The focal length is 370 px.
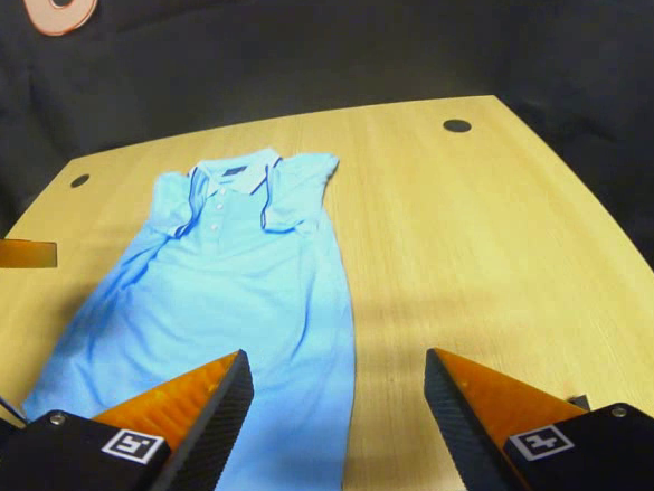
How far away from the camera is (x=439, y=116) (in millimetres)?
649

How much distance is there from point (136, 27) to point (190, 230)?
0.490 m

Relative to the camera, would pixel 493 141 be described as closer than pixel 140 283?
No

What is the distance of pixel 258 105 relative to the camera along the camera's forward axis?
2.335ft

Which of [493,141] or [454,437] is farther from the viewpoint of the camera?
[493,141]

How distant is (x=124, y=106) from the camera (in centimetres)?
67.7

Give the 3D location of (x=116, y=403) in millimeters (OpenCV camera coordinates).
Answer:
(-213, 191, 288)

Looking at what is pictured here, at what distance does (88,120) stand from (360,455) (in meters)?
0.932

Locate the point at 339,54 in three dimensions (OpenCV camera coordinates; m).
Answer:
(0.023, -0.416, 0.603)

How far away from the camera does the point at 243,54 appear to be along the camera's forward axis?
0.593m

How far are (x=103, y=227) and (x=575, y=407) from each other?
64.8 cm

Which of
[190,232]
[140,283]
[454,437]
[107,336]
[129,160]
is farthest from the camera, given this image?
[129,160]

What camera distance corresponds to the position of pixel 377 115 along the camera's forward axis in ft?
2.244

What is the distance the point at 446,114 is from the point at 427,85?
0.296 feet

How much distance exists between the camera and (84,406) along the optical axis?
0.282m

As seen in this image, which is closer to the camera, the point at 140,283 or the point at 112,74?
the point at 140,283

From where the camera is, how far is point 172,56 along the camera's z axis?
58.0 centimetres

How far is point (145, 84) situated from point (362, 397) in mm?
765

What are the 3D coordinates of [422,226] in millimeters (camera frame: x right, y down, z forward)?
(118, -25, 436)

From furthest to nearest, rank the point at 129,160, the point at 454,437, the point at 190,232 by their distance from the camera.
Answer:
the point at 129,160 > the point at 190,232 > the point at 454,437

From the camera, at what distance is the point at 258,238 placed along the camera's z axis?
0.456 m

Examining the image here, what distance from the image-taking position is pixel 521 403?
9.5 cm

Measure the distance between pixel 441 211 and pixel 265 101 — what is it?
0.481m
